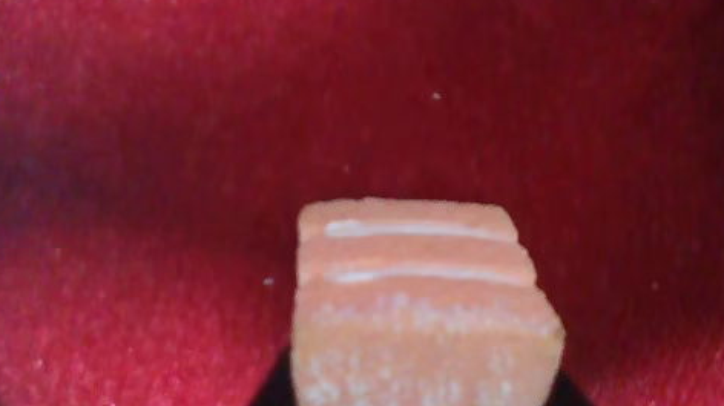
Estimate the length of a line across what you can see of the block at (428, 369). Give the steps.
True span ≈ 2.7 cm
Endpoints: (292, 369), (557, 369)
Apparent span = 557 - 292 = 265 px
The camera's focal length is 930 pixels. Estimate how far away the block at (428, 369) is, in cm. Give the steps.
Distance from the camera = focal length * true span / apparent span = 930 * 2.7 / 265 = 9.5 cm
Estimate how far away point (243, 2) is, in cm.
11.3
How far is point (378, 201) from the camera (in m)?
0.118
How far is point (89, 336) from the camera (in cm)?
12.6
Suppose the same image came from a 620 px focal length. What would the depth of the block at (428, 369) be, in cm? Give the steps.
Distance from the camera = focal length * true span / apparent span = 620 * 2.7 / 265 = 6.3 cm
